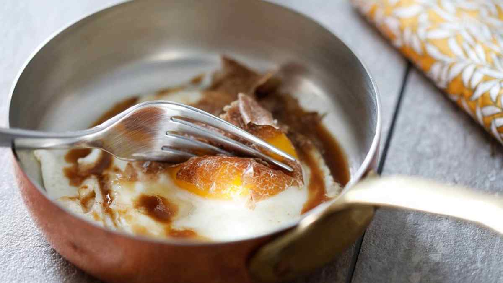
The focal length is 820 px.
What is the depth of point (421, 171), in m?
0.325
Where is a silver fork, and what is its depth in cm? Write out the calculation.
Pixel: (151, 135)
Edges: (0, 133), (294, 159)
Span in pixels = sqrt((294 - 0)**2 + (159 - 133)**2) = 295 px
Physical span ~ 10.6 cm
Distance = focal length * physical span / span in pixels = 820 * 10.6 / 295 = 29.5 cm
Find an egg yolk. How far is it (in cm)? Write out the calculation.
Pixel: (234, 174)
Edges: (173, 181), (296, 157)
Span in pixels = sqrt((296 - 173)**2 + (181 - 157)**2) = 125 px
Physical span ~ 4.5 cm
Distance = focal length * physical span / span in pixels = 820 * 4.5 / 125 = 29.5 cm
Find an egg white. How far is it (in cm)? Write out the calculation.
Pixel: (187, 203)
Edges: (44, 183), (333, 196)
Span in pixels = sqrt((333 - 44)**2 + (196 - 183)**2) = 289 px
Physical span ~ 10.3 cm
Distance = focal length * physical span / span in pixels = 820 * 10.3 / 289 = 29.2 cm
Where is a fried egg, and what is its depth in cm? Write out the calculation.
Pixel: (182, 190)
Edges: (44, 185), (336, 195)
Span in pixels = sqrt((336 - 44)**2 + (195 - 185)**2) = 292 px
Physical span ~ 10.5 cm
Distance = focal length * physical span / span in pixels = 820 * 10.5 / 292 = 29.5 cm
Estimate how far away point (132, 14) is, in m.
0.348
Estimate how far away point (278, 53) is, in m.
0.359
